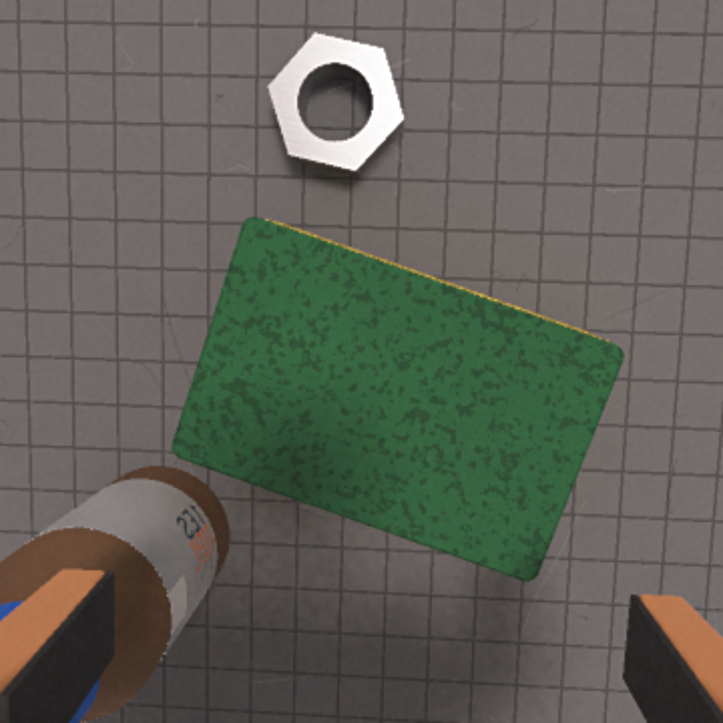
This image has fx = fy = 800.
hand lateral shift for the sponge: 0.2 inches right.
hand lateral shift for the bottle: 2.1 inches left.
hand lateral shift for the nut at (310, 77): 0.7 inches left.
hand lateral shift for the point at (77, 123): 3.5 inches left.
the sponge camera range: 7.9 inches.
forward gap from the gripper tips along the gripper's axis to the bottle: 2.0 inches.
